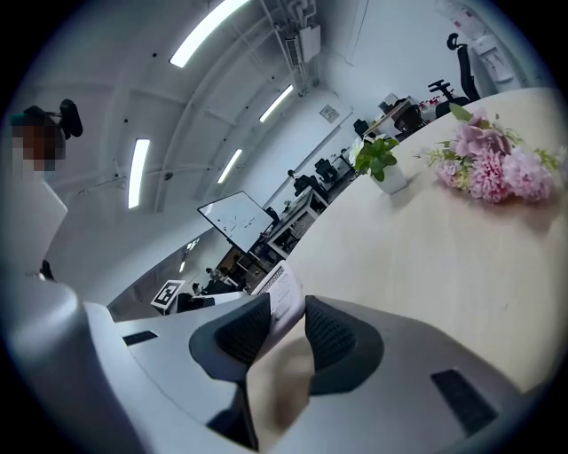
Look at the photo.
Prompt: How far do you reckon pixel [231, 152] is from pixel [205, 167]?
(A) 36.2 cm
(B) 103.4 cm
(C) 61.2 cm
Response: (B)

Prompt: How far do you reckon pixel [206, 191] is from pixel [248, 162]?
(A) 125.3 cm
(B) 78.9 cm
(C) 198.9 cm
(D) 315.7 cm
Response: (C)

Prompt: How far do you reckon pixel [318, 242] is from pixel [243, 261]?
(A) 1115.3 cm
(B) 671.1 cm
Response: (B)

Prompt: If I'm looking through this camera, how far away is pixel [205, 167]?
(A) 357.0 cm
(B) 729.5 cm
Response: (A)

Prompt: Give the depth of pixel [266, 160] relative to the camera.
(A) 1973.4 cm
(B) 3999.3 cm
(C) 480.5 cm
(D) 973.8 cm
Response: (C)

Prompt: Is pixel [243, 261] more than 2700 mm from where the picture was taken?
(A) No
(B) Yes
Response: (B)

